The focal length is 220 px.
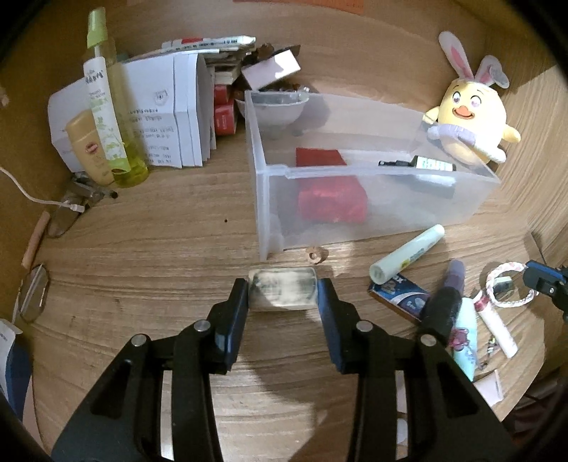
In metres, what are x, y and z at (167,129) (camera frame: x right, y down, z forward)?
(-0.124, -0.106, 0.191)

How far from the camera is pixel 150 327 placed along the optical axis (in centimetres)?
11.7

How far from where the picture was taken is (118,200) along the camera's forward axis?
193 mm

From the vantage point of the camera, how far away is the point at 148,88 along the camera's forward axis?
153 mm

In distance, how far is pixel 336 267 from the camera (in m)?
0.159

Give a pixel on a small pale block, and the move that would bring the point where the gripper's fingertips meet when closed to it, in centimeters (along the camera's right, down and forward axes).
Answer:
(282, 290), offset (-0.1, -0.1, -1.2)

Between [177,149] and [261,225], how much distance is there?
6.13 inches

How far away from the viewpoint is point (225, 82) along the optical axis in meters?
0.208

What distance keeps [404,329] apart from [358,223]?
0.086 m

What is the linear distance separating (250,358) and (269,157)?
209 millimetres

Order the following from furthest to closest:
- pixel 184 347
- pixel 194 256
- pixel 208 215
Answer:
pixel 208 215 > pixel 194 256 > pixel 184 347

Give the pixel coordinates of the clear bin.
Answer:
[373, 210]

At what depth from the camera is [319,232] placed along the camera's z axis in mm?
155

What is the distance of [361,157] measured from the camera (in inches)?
10.46

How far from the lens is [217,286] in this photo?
14.3 centimetres

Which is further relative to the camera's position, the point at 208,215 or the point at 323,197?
the point at 208,215

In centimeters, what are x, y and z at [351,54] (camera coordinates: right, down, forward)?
(11.3, -29.5, 26.6)

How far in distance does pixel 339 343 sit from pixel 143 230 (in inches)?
7.21

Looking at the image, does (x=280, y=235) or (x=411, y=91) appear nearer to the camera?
(x=280, y=235)
